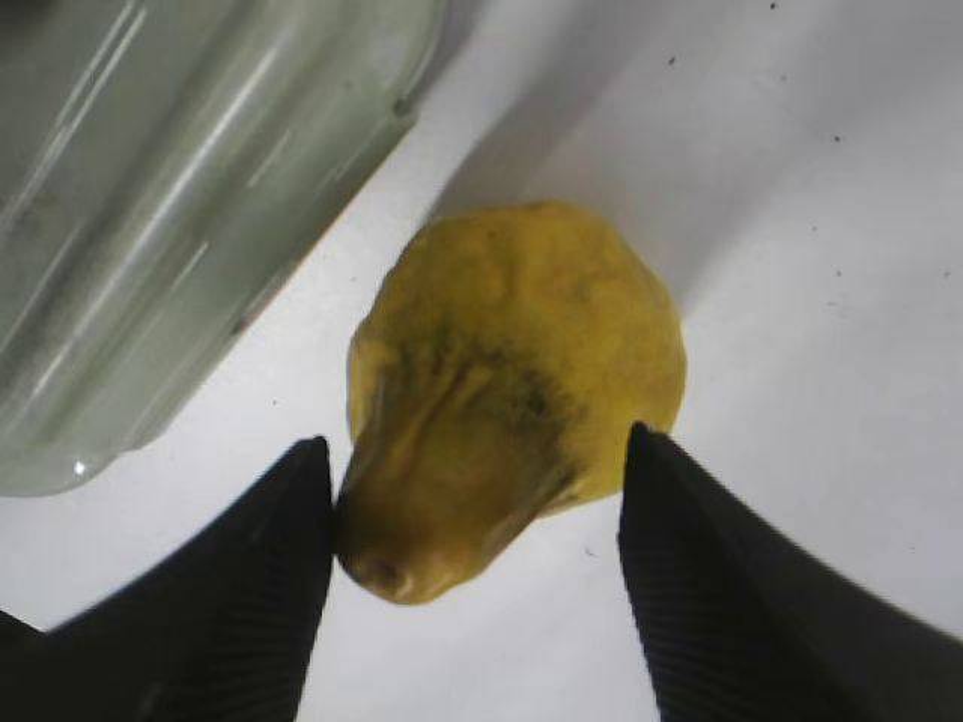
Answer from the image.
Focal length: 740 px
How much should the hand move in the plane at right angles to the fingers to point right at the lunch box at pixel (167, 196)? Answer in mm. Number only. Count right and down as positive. [-48, -45]
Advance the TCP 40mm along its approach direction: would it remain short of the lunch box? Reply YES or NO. NO
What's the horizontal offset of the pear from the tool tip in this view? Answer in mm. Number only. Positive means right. 5
